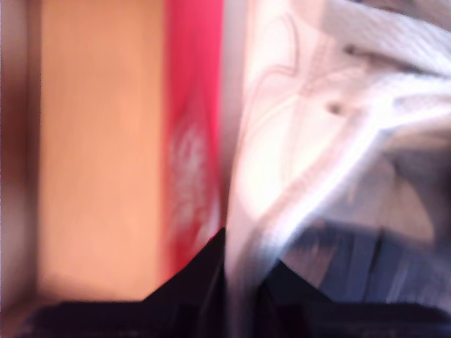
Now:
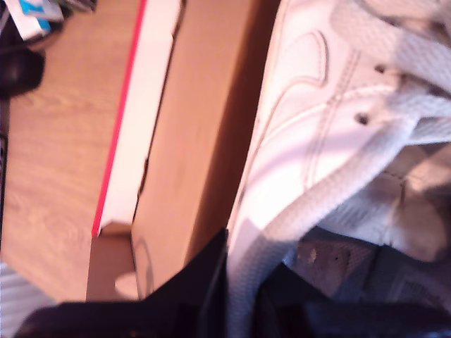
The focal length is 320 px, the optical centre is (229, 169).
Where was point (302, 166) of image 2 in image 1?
moved
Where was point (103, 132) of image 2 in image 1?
out of view
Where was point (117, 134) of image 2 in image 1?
out of view
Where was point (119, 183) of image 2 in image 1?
out of view
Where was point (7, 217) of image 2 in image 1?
out of view
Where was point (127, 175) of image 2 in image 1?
out of view
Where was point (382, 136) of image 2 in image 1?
moved
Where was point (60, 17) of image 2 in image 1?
out of view
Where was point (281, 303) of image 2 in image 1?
on the gripper
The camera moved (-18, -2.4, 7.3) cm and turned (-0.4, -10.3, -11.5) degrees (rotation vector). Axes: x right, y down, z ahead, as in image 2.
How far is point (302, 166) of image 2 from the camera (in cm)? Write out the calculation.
Same point in image 1: it moved, so can't triangulate
Estimated depth ≈ 8.5 cm
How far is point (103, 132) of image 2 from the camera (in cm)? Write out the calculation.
Same point in image 1: out of view, so can't triangulate
Estimated depth ≈ 43.5 cm
